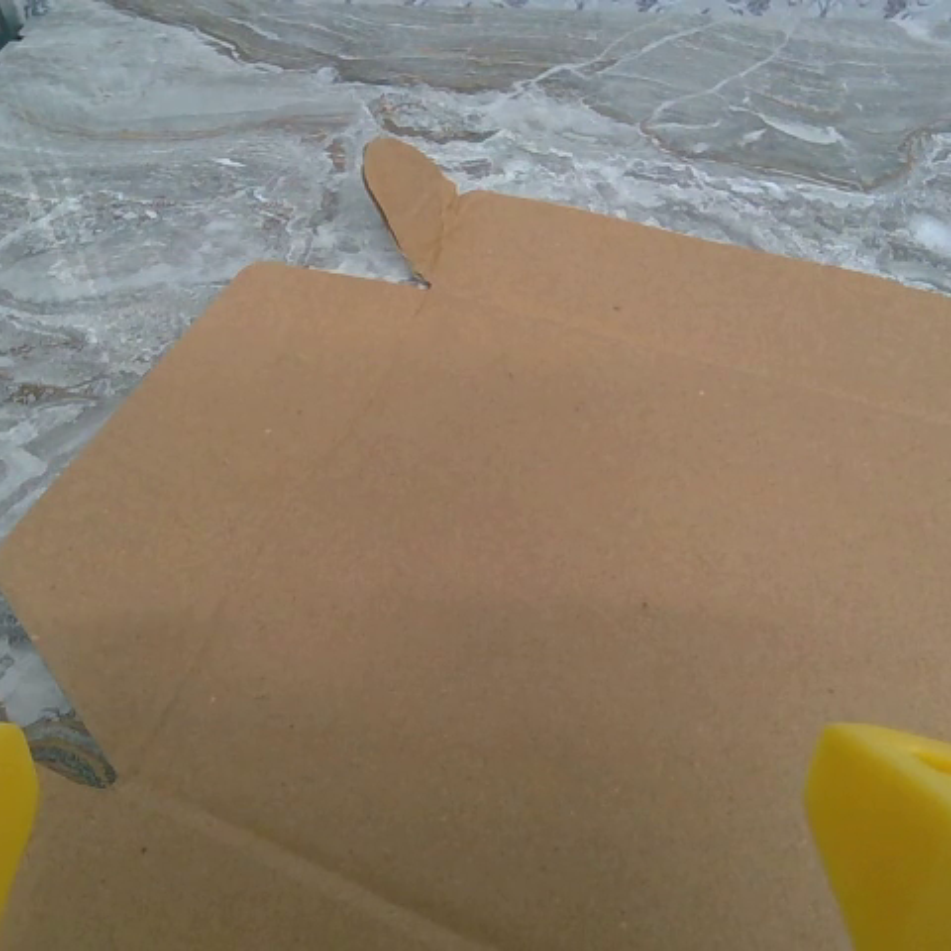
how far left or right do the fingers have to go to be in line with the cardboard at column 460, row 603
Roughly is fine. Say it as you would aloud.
right by one centimetre

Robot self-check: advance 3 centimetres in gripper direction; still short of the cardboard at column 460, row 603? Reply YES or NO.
YES

